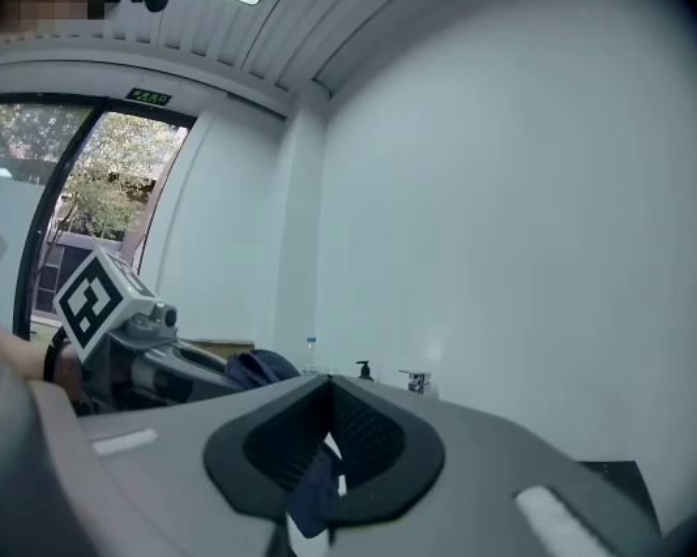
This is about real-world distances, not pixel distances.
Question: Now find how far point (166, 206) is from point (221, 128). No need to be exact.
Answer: Just about 680 millimeters.

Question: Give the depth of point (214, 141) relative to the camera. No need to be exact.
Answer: Its depth is about 937 millimeters.

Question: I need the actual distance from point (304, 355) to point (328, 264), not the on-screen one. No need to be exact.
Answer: It's about 423 millimeters.

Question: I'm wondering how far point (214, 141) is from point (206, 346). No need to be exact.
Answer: 1238 millimeters or so.

